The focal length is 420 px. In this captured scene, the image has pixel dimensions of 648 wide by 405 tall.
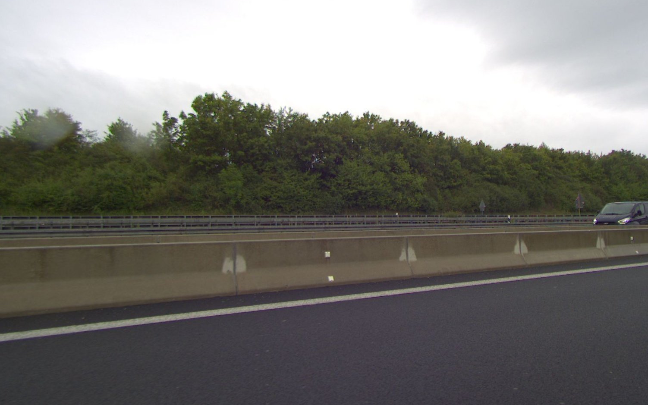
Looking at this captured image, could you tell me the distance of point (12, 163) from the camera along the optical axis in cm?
4155

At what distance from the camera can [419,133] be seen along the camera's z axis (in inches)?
2798

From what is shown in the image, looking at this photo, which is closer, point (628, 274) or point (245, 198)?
point (628, 274)

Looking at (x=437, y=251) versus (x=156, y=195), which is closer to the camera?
(x=437, y=251)

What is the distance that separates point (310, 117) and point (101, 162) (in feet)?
78.8

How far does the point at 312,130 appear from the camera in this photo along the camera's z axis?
49.5m

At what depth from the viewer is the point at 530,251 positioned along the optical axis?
1031 cm

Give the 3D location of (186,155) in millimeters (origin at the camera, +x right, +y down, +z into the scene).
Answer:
(-15249, -4998, 48162)

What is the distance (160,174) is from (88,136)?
30.3 ft

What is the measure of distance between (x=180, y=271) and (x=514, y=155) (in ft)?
240

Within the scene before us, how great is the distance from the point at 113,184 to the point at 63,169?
16.5 ft

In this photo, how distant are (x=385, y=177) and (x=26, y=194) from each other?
120 feet

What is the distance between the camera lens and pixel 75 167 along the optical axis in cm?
4242

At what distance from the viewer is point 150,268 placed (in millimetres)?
6378

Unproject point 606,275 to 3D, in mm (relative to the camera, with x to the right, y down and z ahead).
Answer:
(5827, 1451, 8450)

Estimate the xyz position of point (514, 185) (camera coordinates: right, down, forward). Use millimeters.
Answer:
(29583, -2560, 64401)

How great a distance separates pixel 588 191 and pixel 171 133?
233 ft

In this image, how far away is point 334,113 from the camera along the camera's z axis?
5580 cm

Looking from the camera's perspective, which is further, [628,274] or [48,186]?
[48,186]

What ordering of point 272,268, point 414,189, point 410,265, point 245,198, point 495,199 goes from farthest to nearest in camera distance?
point 495,199, point 414,189, point 245,198, point 410,265, point 272,268

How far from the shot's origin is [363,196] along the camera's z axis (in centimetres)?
5206

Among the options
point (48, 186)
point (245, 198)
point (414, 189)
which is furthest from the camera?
point (414, 189)

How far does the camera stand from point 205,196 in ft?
147
